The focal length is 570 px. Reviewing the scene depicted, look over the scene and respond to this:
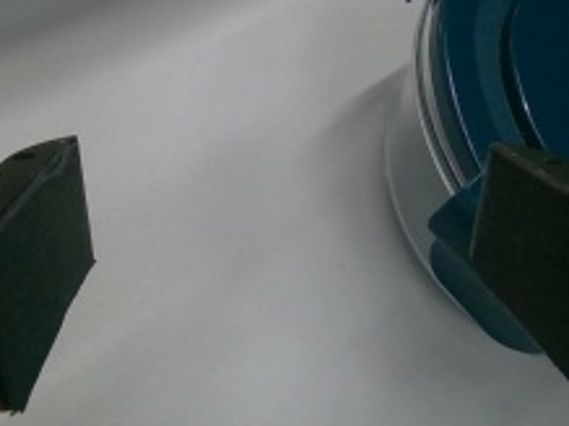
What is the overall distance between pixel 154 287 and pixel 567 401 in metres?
0.141

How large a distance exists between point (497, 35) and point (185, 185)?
0.337 ft

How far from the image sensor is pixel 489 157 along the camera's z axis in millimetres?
102

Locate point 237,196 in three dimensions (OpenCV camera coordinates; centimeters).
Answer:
(-1.6, -0.6, 18.9)

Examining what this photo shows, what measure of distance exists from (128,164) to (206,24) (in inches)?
2.69

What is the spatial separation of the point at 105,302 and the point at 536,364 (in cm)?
14.3

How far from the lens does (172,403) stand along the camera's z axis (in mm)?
158

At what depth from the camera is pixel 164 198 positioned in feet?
0.593

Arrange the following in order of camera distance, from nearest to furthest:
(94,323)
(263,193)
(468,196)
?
(468,196)
(94,323)
(263,193)

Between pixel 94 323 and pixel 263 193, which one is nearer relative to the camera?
pixel 94 323

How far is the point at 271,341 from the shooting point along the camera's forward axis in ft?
0.568

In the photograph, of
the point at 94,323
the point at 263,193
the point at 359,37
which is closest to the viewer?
the point at 94,323

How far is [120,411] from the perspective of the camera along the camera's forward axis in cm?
15.3

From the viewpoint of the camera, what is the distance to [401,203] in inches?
7.21

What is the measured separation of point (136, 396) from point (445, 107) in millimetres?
112

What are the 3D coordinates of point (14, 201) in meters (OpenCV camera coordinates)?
(-0.040, -0.002, 0.080)

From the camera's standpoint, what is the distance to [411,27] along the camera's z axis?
0.244 meters

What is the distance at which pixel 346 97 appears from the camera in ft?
0.720

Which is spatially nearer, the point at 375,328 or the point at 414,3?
the point at 375,328

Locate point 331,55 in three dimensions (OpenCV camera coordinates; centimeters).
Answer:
(1.8, -6.3, 22.6)

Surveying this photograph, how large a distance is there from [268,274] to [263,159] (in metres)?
0.041

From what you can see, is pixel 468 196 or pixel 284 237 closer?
pixel 468 196

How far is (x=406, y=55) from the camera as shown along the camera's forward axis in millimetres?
237
